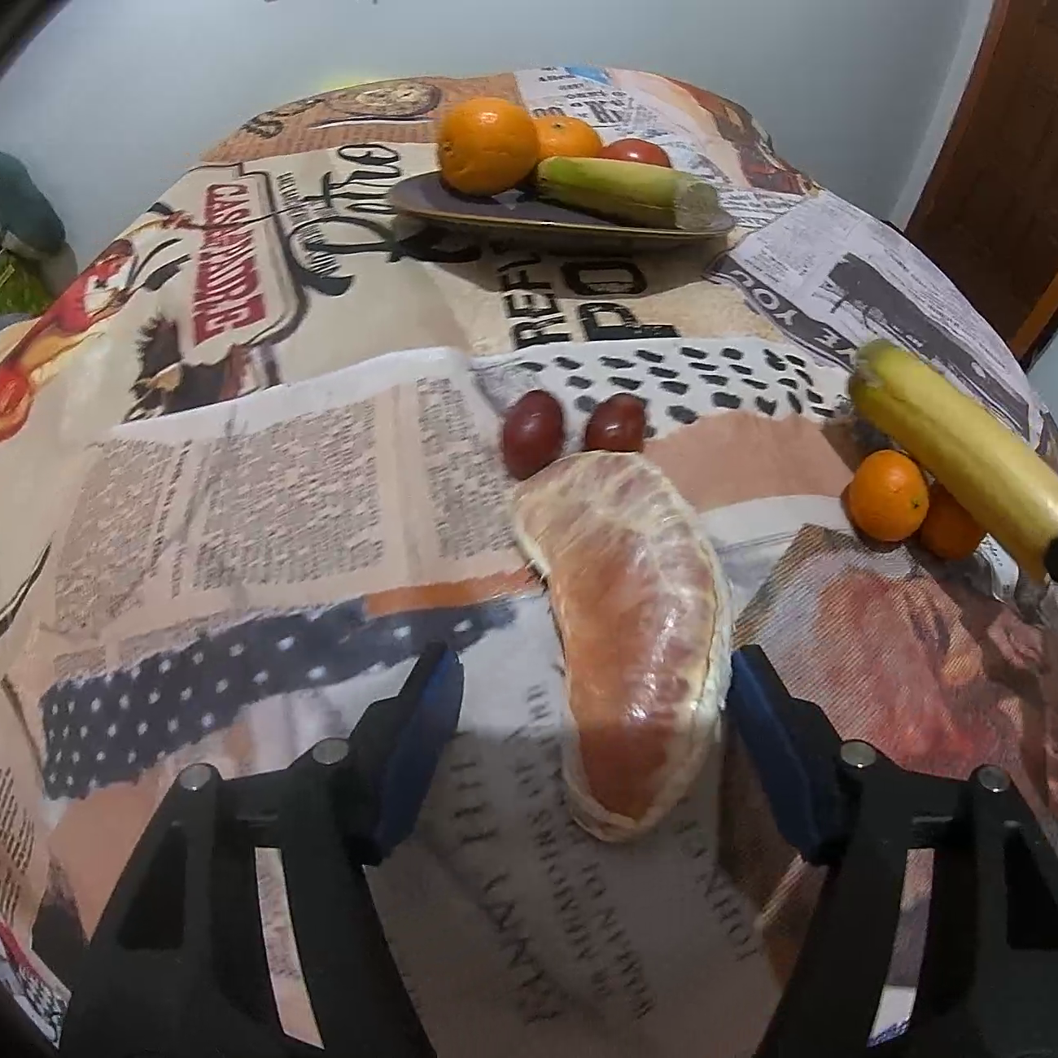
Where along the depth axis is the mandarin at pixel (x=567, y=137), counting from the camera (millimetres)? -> 250mm.
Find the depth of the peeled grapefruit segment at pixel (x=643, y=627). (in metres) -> 0.114m.
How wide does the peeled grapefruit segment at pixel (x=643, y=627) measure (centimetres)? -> 4.2cm.
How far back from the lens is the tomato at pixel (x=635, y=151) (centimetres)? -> 25.0cm.
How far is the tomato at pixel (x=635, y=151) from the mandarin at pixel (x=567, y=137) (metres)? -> 0.045m.
